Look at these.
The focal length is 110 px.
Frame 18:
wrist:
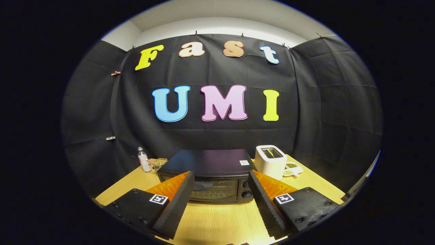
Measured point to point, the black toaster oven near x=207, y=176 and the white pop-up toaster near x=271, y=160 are 11.6 inches apart.
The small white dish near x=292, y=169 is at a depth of 19.2 inches.
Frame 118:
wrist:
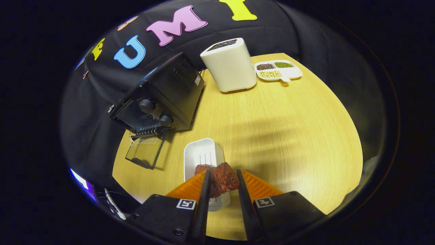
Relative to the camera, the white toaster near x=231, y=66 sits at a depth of 9.6 inches.
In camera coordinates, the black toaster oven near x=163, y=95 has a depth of 8.3 inches.
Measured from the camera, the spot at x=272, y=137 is 8.3 inches away.
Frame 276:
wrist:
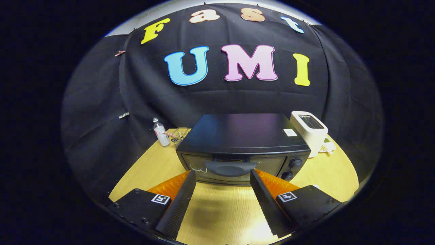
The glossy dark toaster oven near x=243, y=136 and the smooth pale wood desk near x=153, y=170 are 15.8 inches apart.
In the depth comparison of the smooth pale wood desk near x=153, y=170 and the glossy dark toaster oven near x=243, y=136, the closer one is the glossy dark toaster oven.
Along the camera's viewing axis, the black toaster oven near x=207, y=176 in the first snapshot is 11.0 inches out.
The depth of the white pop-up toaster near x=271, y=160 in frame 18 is 16.8 inches.
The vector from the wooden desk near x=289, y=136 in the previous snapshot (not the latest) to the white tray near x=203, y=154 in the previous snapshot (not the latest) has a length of 7.3 inches.
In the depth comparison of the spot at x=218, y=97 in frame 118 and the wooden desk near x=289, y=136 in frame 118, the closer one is the wooden desk near x=289, y=136 in frame 118.
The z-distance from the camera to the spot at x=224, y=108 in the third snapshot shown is 31.7 inches.
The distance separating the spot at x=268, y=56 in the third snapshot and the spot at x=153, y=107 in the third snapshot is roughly 40.1 inches.
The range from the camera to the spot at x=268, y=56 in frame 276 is 22.9 inches.
